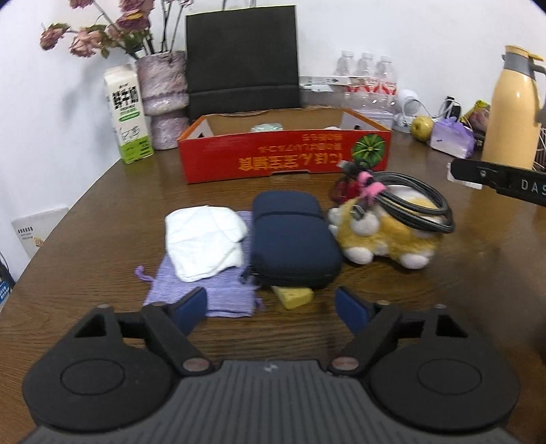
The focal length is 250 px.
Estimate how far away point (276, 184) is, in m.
0.356
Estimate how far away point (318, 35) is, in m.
0.535
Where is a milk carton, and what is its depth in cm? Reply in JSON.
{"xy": [124, 99], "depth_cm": 43.6}
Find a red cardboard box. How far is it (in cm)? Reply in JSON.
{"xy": [218, 147], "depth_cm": 34.2}
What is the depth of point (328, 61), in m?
0.582
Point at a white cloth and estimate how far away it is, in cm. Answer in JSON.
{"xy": [203, 238], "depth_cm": 23.2}
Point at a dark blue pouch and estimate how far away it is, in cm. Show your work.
Pixel: (294, 250)
Opposite edges: (251, 235), (337, 243)
Span in the image = √((337 - 251)² + (243 - 235)²) = 86 px
Actual span ≈ 6.9 cm
Distance from the camera = focal length · actual span / span in the image = 250 · 6.9 / 86 = 20.1 cm
